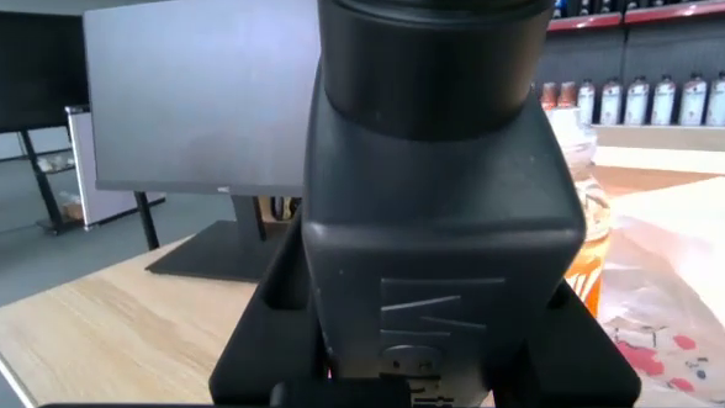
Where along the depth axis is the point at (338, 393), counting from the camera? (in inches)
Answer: 2.5 inches.
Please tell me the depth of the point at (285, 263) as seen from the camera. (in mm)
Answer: 90 millimetres.
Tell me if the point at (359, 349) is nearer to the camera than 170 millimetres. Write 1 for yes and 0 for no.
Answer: 1
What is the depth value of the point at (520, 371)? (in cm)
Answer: 7.5 centimetres.
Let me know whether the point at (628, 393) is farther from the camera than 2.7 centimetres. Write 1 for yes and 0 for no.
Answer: 1
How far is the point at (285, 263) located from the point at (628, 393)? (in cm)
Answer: 6.8 centimetres.
